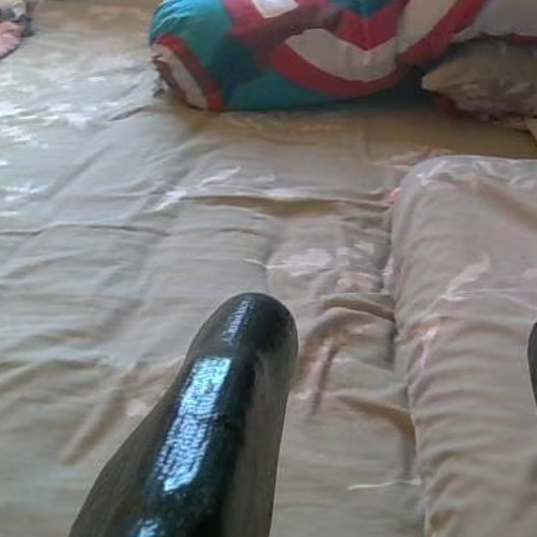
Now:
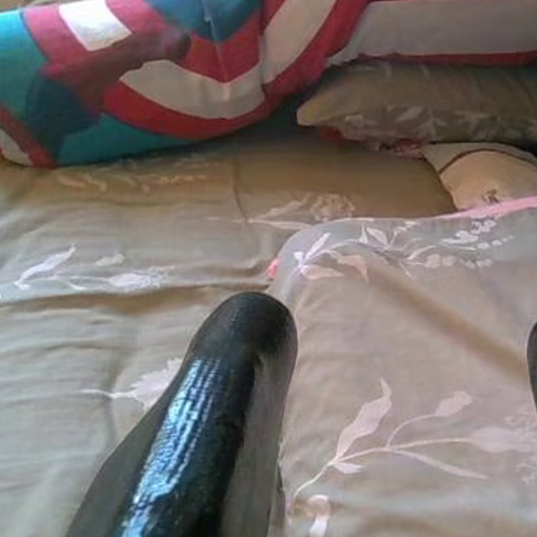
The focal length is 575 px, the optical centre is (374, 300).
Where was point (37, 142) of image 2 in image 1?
[216, 87]
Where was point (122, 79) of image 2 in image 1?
[286, 42]
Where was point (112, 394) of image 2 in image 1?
[266, 266]
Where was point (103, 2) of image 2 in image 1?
out of view
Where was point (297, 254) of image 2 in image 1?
[420, 175]
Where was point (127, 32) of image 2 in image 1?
[295, 5]
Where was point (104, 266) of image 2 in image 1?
[261, 182]
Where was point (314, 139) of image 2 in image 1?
[432, 108]
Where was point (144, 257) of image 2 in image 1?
[292, 179]
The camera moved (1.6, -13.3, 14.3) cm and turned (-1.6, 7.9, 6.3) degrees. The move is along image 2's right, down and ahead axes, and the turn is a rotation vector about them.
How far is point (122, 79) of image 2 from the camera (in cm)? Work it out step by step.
In image 1: (286, 42)
Lens distortion: small
Corrected for the turn = (286, 42) rotated by (1.6, -7.9, -6.3) degrees = (170, 29)
Shift in y = 29 - 79 = -50 px
Pixels from centre = 29 - 300 = -271 px
Depth = (focal length * move down - pixels from centre * move ahead) / shift = (575 * (-13.3) - (-271) * 14.3) / (-50) = (-7647.5 - (-3875.3)) / (-50) = -3772.2 / (-50) = 75.4 cm
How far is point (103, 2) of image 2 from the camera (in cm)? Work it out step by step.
In image 1: out of view, so can't triangulate
Estimated depth: about 78.1 cm
